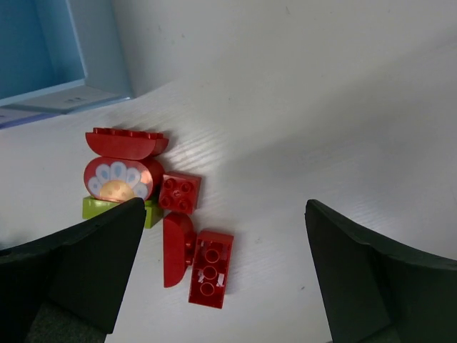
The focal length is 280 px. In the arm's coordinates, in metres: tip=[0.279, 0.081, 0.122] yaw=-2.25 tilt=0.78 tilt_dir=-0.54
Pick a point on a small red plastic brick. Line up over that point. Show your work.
Small red plastic brick: pixel (178, 196)
Going straight down, the gripper lands at: (246, 178)
Gap right in the picture: about -0.056 m
Gap up in the picture: about -0.014 m
Picture right, in the arm's axes = (cos(yaw), sin(yaw)) = (cos(-2.25), sin(-2.25)) = (-0.628, -0.778)
Picture up, in the arm's axes = (-sin(yaw), cos(yaw)) = (0.778, -0.628)
Move = gap right * picture right + gap up * picture up = -0.056 * (-0.628, -0.778) + (-0.014) * (0.778, -0.628) = (0.024, 0.052) m
New position = tip + move = (0.279, 0.081) + (0.024, 0.052) = (0.303, 0.133) m
Length of the move = sqrt(0.024^2 + 0.052^2) = 0.057 m
Already lined up (within 0.02 m)? 0.057 >= 0.02, so no
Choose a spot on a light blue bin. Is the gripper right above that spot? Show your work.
Light blue bin: pixel (62, 66)
Going straight down, the gripper lands at: (246, 178)
Gap right in the picture: about -0.172 m
Gap up in the picture: about 0.105 m
Picture right, in the arm's axes = (cos(yaw), sin(yaw)) = (cos(-2.25), sin(-2.25)) = (-0.628, -0.778)
Picture up, in the arm's axes = (-sin(yaw), cos(yaw)) = (0.778, -0.628)
Move = gap right * picture right + gap up * picture up = -0.172 * (-0.628, -0.778) + 0.105 * (0.778, -0.628) = (0.190, 0.068) m
New position = tip + move = (0.279, 0.081) + (0.190, 0.068) = (0.469, 0.149) m
Length of the move = sqrt(0.190^2 + 0.068^2) = 0.202 m
Lined up (within 0.02 m)? 0.202 >= 0.02, so no
